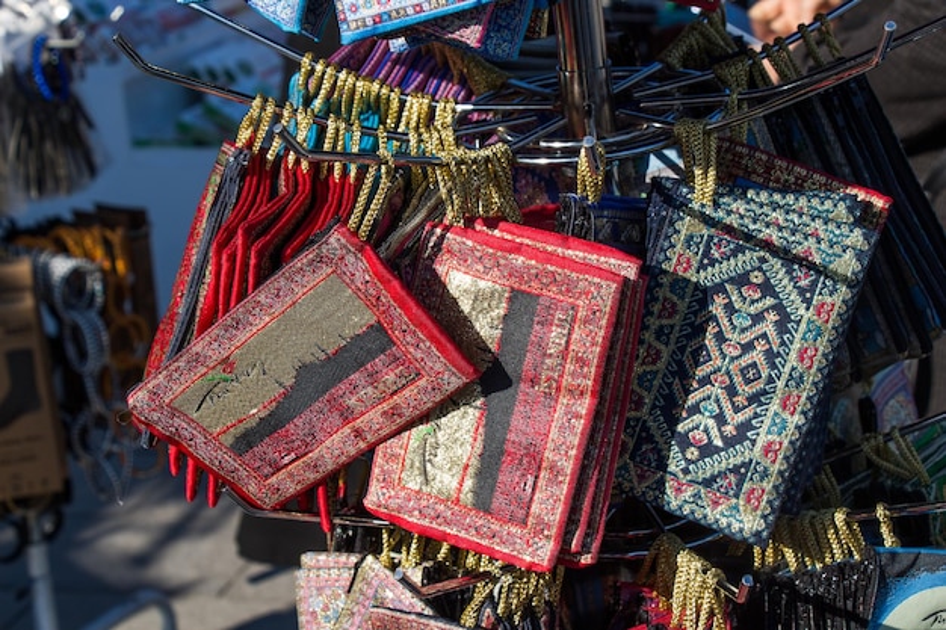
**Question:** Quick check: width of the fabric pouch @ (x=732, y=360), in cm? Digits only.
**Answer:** 10.4

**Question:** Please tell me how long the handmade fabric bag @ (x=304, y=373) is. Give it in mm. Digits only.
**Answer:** 155

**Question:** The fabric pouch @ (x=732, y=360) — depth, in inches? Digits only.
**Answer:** 34.7

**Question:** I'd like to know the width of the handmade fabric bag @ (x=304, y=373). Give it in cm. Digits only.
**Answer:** 10.6

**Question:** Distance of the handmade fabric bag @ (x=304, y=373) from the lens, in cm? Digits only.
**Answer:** 86.7

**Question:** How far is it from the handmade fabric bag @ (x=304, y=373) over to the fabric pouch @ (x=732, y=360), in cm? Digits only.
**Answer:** 23.5

